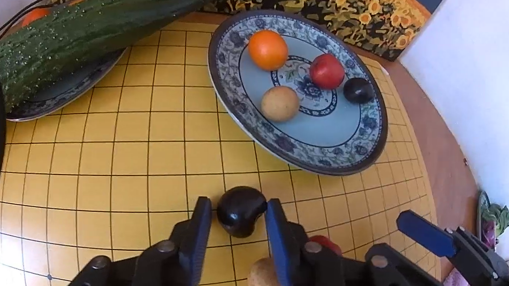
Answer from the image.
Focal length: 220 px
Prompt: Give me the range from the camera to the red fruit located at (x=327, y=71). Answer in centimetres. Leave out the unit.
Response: 16.7

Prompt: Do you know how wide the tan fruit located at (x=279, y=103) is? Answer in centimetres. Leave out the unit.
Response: 2.7

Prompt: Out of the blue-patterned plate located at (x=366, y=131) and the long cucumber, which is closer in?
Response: long cucumber

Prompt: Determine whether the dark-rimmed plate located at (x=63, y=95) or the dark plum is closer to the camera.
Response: dark-rimmed plate

